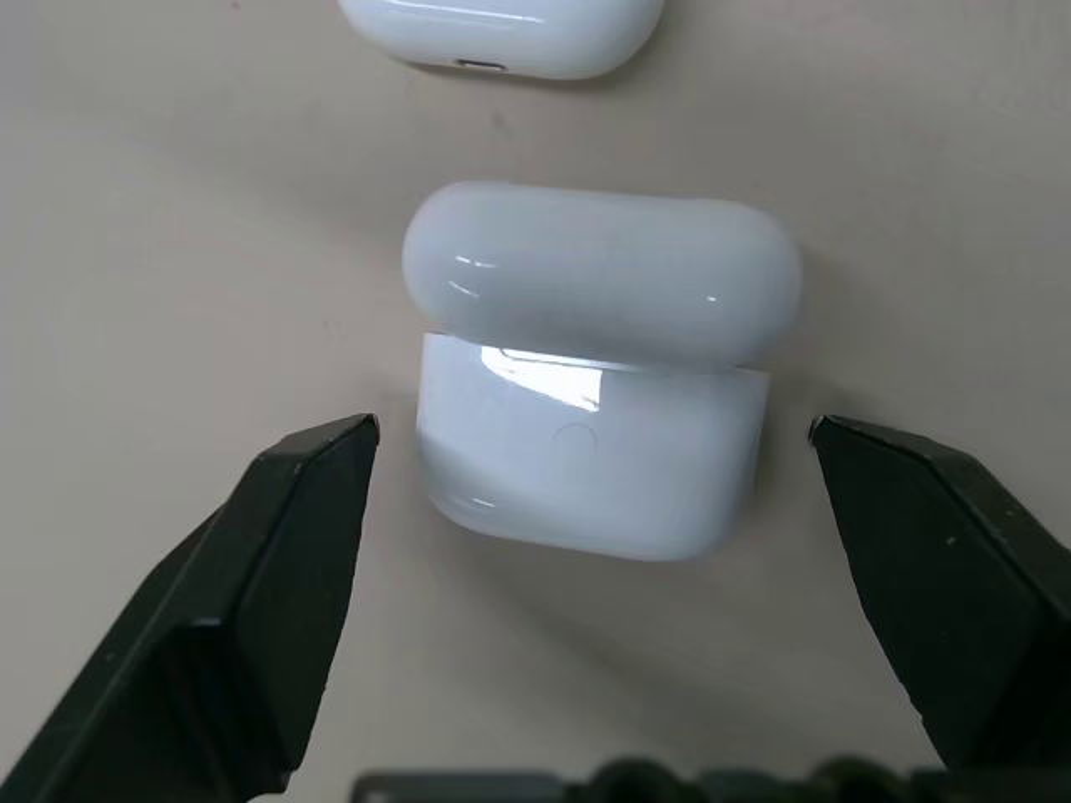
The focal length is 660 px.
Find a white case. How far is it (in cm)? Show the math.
Location: (526, 37)
Edges: (370, 39), (646, 39)
Span in the image = 646 - 370 = 276 px
Physical span ≈ 3.9 cm
Depth = focal length × physical span / span in the image = 660 × 3.9 / 276 = 9.3 cm
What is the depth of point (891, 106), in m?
0.09
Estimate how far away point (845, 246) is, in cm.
9.6
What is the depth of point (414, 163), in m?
0.11
